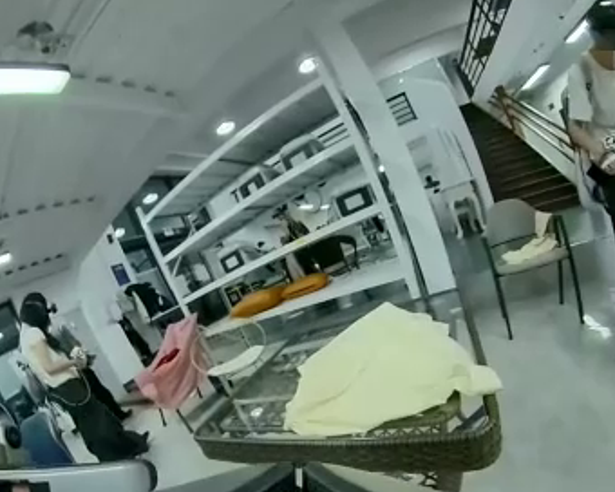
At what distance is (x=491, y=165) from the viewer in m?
4.246

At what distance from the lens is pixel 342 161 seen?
6.727 feet

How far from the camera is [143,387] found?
194.9cm

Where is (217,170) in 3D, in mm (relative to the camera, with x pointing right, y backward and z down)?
(-721, -2253, -637)

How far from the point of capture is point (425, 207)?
194.1 centimetres

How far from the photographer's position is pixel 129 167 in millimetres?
3066

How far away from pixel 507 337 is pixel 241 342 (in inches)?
99.34

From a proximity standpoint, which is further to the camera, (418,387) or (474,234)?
(474,234)

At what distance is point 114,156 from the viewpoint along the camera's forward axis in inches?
108.68

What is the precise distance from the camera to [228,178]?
2.547 metres

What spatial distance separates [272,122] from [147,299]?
4473mm

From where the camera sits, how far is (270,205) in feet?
8.097

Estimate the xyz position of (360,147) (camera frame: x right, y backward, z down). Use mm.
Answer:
(308, -1637, -586)

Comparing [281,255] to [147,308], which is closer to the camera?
[281,255]

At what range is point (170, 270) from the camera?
2488 mm

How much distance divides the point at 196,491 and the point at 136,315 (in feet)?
18.879

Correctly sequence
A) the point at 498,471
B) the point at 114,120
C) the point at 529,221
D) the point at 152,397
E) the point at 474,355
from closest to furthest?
the point at 474,355 < the point at 498,471 < the point at 529,221 < the point at 152,397 < the point at 114,120

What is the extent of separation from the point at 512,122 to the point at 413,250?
4.757 m

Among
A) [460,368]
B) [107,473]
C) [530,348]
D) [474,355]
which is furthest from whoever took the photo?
[530,348]

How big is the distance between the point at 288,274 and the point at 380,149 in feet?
9.601

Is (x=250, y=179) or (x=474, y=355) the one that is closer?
(x=474, y=355)

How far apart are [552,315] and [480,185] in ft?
8.760

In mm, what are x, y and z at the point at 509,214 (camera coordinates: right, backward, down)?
(1338, -1660, -284)
